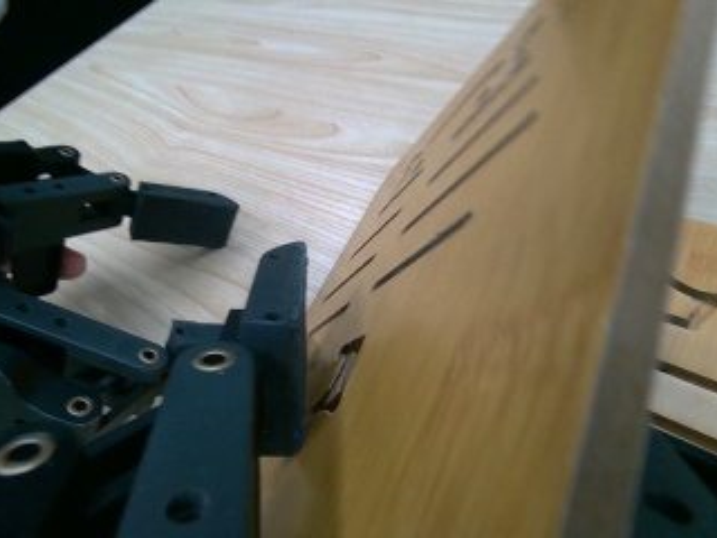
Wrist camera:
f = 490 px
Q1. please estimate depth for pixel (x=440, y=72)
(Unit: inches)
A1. roughly 10.1 inches

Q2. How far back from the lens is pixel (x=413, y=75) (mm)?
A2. roughly 260 millimeters

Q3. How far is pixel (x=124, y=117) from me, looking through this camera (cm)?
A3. roughly 30.6 centimeters

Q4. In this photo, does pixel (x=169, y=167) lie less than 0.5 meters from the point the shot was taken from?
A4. yes

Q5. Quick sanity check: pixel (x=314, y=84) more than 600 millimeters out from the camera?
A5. no

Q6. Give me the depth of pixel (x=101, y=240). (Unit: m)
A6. roughly 0.232 meters

